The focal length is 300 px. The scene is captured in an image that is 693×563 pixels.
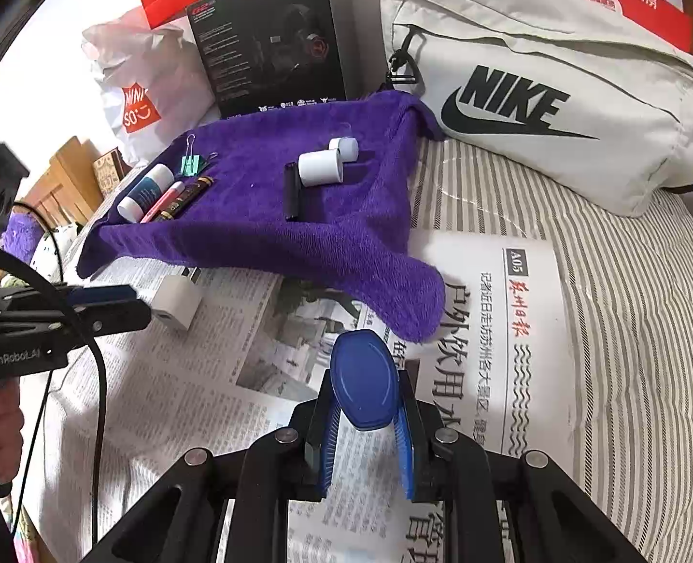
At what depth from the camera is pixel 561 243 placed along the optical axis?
0.168 metres

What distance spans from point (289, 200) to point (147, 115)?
35.3 cm

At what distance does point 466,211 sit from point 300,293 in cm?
13.1

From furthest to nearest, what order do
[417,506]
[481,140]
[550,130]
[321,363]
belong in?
[481,140] → [550,130] → [321,363] → [417,506]

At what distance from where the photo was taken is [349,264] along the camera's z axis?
0.505 ft

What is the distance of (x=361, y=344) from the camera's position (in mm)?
103

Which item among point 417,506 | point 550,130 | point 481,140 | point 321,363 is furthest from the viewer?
point 481,140

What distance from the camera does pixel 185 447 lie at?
0.419ft

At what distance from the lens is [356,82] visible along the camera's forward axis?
0.367 metres

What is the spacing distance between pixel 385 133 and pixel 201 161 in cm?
21.6

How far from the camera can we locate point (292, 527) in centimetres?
9.1

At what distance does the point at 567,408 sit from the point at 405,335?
9.3 cm

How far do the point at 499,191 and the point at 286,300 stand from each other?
184mm

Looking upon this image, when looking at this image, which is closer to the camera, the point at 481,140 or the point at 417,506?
the point at 417,506

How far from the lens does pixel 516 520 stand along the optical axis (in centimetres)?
4.8

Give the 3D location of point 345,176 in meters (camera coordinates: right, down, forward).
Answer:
(-0.002, -0.088, 0.240)

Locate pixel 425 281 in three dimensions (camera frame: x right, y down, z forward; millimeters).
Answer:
(36, 0, 134)

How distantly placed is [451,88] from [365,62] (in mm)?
235

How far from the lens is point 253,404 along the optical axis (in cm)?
14.1

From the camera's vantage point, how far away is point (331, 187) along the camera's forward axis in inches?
9.18

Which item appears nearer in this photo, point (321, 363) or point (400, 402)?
point (400, 402)

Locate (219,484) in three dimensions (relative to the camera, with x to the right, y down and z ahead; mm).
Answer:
(-36, 54, 62)
